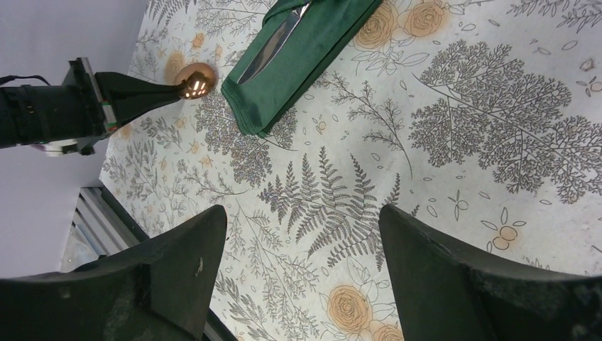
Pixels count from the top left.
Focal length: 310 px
Which one is closer up, the spot at 346,310 or the spot at 186,40?
The spot at 346,310
Which one is closer up, the spot at 103,79 or the spot at 196,123?
The spot at 103,79
Which one is closer up, the spot at 314,22 or the spot at 189,170?
The spot at 314,22
The spot at 522,270 — depth? Roughly is fine.
7 cm
